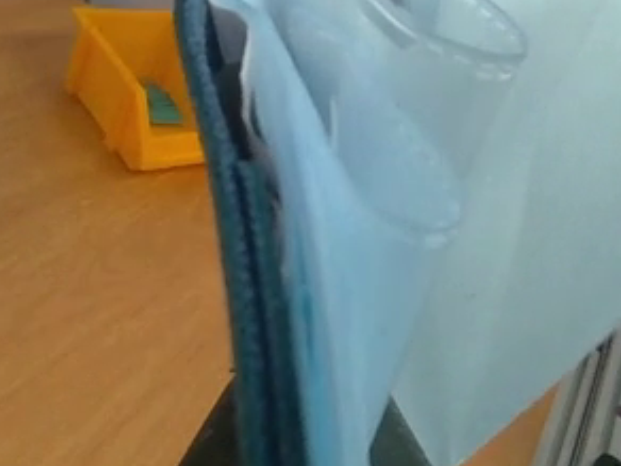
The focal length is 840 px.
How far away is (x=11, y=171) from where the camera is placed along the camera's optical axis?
68.0 centimetres

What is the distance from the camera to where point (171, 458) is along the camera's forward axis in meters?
0.54

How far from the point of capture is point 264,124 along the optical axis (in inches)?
2.92

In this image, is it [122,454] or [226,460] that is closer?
[226,460]

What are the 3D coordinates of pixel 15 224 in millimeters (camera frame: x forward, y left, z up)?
(638, 226, 7)

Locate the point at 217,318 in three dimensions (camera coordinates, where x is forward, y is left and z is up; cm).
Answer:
(65.0, 7.1, -6.3)

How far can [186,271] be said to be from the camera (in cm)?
67.5

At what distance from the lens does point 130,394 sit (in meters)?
0.56

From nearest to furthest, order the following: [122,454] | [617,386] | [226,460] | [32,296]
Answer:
[226,460] → [122,454] → [32,296] → [617,386]

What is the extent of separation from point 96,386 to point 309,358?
0.52m

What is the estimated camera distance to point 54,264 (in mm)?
621

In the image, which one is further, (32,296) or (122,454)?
(32,296)

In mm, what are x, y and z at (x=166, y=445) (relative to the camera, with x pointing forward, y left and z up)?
(546, 91, -133)

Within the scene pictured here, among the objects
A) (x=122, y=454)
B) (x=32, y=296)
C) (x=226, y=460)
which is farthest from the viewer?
(x=32, y=296)

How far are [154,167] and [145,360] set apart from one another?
0.21 metres

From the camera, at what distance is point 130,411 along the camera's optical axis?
21.84 inches

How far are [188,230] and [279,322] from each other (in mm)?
653

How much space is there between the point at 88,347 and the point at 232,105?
53.2 cm

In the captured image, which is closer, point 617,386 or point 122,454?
point 122,454

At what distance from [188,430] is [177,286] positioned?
0.13 meters

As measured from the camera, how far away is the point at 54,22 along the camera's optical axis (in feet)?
2.90

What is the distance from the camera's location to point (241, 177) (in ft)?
0.24

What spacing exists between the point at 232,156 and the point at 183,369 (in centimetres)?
54.1
